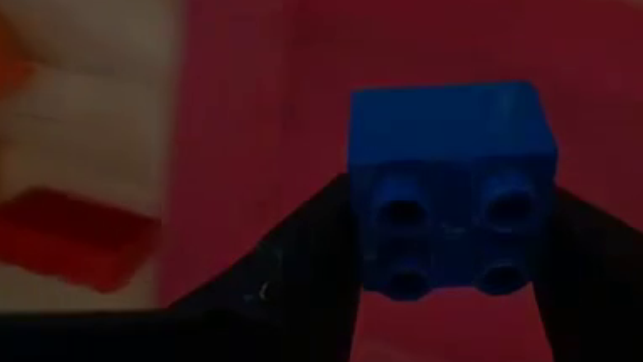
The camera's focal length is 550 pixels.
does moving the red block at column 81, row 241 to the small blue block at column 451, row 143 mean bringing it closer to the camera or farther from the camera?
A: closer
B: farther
A
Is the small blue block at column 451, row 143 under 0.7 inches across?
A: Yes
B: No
B
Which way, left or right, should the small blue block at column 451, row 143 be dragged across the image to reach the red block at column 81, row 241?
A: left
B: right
A
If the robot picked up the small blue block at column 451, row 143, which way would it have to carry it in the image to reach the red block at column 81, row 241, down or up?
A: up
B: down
B
